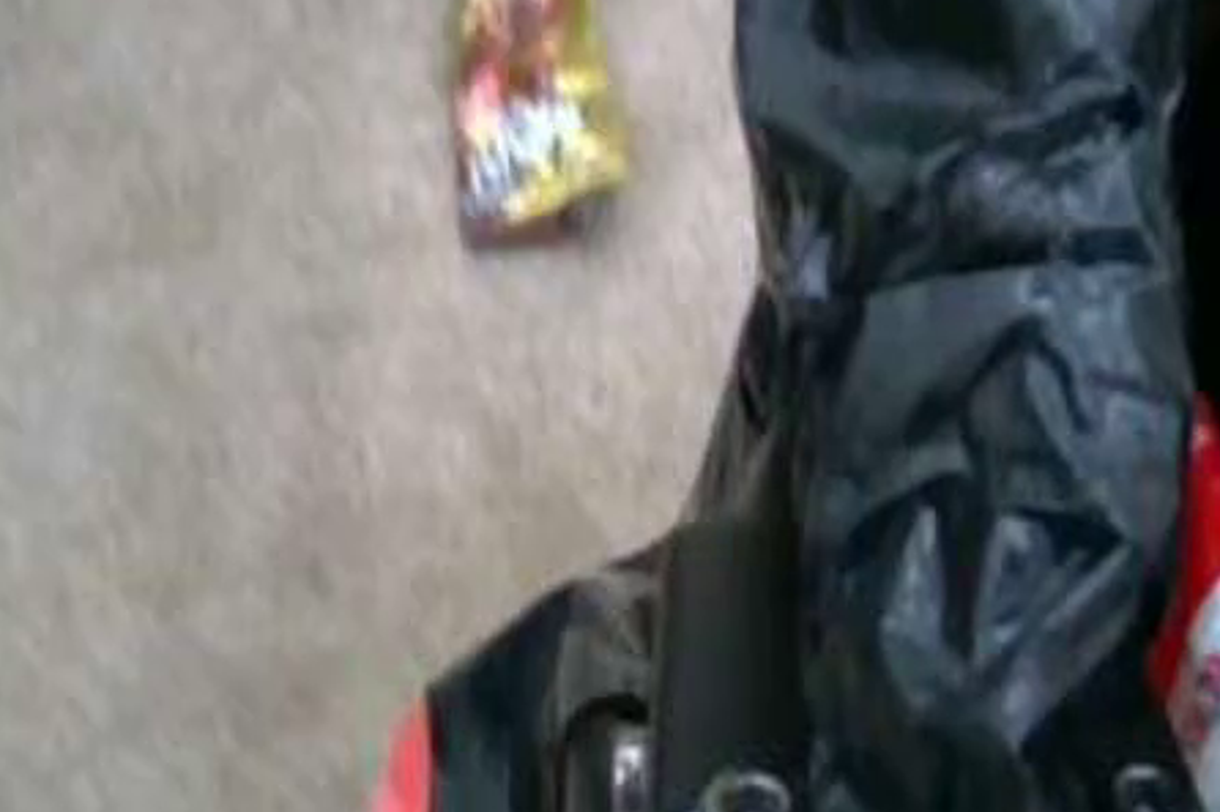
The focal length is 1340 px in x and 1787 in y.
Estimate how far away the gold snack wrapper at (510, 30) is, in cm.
61.6
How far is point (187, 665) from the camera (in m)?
0.455
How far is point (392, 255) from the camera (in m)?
0.560
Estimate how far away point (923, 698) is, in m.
0.096
